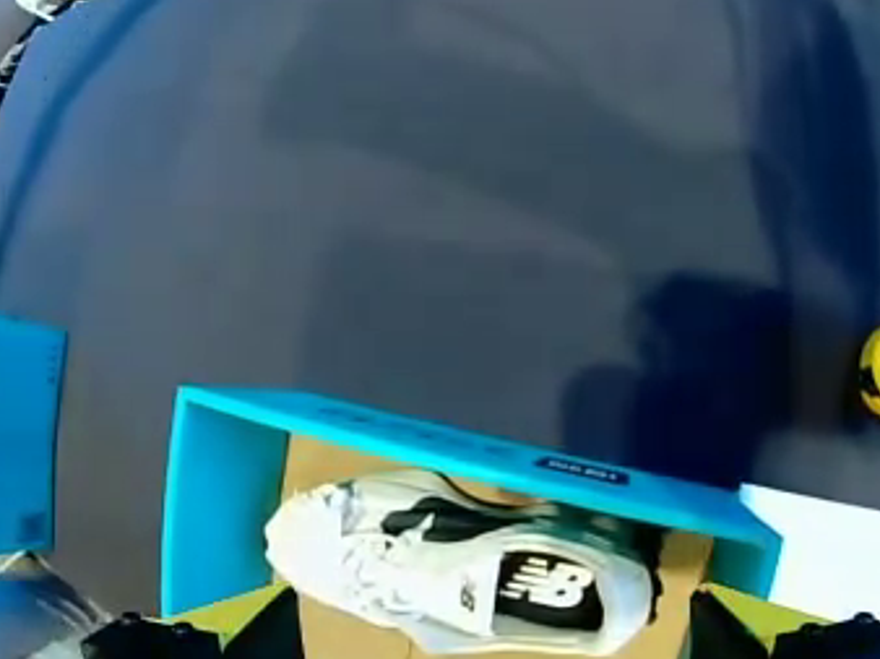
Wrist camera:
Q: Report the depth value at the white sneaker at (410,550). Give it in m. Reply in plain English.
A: About 0.333 metres from the camera.
